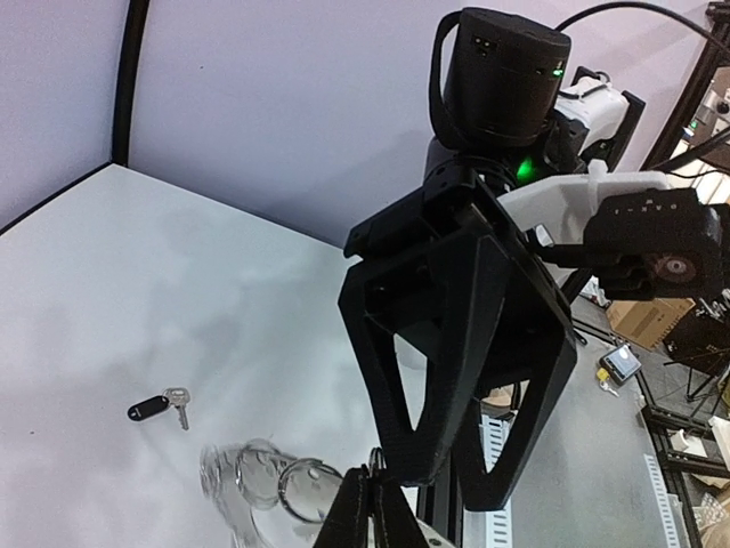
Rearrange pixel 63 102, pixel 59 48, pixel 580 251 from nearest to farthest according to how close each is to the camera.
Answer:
pixel 580 251, pixel 59 48, pixel 63 102

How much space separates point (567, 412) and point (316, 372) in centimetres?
42.4

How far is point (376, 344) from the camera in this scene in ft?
0.45

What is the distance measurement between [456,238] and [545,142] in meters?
0.14

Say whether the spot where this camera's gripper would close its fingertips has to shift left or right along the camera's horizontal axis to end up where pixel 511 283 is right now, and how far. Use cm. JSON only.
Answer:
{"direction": "right", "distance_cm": 5.5}

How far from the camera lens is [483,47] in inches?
5.88

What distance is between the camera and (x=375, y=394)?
126 millimetres

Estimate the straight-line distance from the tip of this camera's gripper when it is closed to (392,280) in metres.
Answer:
0.07

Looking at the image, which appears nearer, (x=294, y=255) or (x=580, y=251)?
(x=580, y=251)

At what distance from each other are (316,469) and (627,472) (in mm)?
525

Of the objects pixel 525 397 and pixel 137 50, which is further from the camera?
pixel 137 50

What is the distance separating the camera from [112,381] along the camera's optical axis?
1.198ft

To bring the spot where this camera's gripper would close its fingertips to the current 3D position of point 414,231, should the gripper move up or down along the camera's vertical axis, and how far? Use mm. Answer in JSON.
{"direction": "up", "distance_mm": 71}

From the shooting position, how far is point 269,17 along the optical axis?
552 mm

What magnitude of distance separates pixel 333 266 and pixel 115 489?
1.580 feet

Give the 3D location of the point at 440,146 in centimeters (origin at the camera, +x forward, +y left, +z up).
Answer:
(21.2, -4.7, 7.4)

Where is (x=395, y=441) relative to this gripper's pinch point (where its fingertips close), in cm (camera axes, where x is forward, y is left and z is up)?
(1.8, -0.9, 0.4)

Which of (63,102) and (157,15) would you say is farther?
(157,15)

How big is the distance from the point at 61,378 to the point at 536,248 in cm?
46.1

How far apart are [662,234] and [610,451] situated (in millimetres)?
615

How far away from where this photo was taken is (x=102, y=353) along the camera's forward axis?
15.16 inches

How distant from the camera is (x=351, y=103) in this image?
616mm

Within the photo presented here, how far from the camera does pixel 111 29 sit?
523mm

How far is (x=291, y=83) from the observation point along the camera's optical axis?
61.2cm

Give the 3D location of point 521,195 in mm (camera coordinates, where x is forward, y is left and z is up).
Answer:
(150, -68, 33)

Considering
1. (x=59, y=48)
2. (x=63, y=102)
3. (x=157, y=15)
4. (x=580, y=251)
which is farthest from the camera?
(x=157, y=15)

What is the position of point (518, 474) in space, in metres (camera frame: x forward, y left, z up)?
(0.123, -0.059, -0.073)
